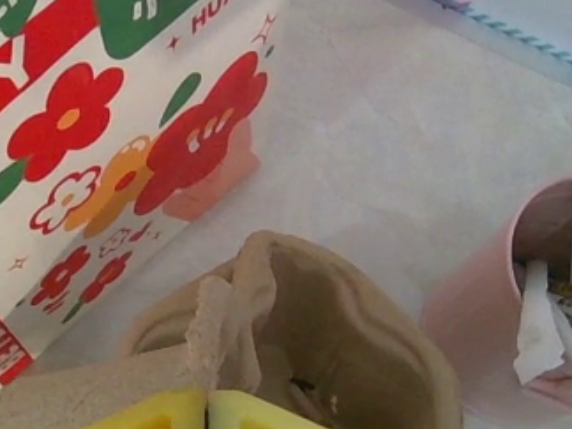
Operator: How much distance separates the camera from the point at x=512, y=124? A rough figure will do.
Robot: ~48 centimetres.
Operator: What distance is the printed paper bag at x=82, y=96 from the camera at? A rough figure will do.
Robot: ~21 centimetres.
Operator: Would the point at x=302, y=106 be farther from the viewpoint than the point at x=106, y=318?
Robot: Yes.
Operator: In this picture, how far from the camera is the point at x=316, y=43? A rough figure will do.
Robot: ~48 centimetres.
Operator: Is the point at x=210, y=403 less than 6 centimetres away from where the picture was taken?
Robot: No.
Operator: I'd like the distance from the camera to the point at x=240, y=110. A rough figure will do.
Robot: ~34 centimetres.
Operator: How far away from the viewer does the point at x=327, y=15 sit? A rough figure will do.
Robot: ~49 centimetres.
